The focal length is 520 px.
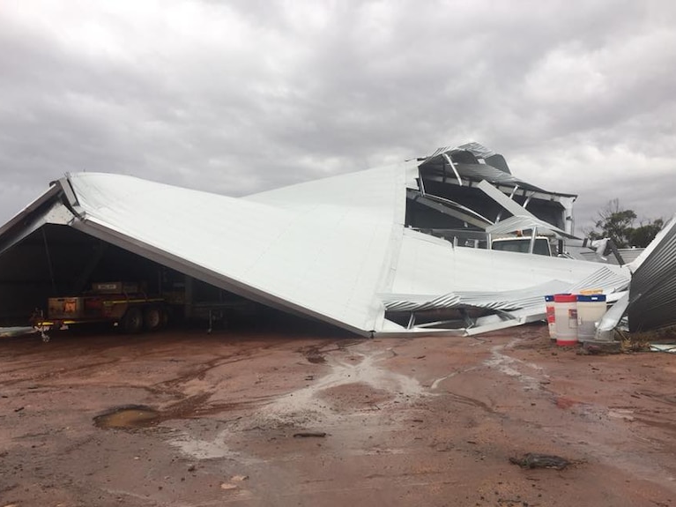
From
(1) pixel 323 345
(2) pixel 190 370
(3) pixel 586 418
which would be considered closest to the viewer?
(3) pixel 586 418

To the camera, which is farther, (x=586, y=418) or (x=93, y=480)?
(x=586, y=418)

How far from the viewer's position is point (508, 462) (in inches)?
147

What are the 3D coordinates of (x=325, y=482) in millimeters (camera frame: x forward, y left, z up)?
(3484, 82, -1526)

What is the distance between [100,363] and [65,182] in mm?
3883

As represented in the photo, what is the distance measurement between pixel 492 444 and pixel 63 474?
3.18 meters

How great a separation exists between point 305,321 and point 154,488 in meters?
12.0

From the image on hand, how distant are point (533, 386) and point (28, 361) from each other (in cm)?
822

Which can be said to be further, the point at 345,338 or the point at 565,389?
the point at 345,338

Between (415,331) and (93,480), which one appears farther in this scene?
(415,331)

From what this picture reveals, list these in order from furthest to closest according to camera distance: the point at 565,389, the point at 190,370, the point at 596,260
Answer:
the point at 596,260
the point at 190,370
the point at 565,389

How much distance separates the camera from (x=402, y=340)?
11.0 m

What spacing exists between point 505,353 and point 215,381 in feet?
16.0

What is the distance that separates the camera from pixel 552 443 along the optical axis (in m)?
4.14

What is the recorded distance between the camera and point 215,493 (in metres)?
3.34

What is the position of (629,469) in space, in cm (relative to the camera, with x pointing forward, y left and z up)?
(356, -197, -146)

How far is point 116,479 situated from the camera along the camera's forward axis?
3.60m

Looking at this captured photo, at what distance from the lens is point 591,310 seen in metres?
9.01

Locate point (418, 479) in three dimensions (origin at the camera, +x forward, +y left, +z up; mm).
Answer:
(3489, -534, -1503)

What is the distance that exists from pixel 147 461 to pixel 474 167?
73.5 ft

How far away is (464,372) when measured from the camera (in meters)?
7.24

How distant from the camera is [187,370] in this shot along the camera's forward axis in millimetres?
8033

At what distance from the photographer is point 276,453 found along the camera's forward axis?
13.3ft
